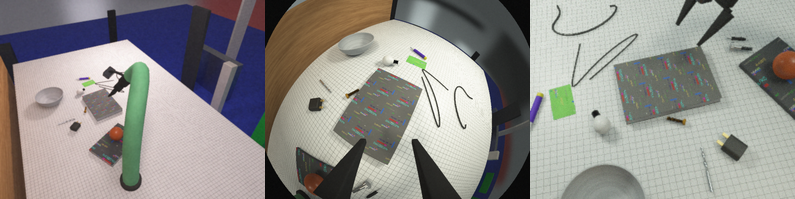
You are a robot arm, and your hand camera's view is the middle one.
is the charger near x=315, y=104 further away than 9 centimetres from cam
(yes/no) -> yes
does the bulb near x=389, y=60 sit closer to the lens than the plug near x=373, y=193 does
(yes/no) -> no
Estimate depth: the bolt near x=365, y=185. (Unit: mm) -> approx. 127 millimetres
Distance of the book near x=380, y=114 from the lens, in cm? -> approx. 21.1 centimetres
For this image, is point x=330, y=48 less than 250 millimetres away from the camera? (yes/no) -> no
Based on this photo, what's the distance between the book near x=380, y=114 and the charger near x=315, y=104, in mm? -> approx. 204 millimetres
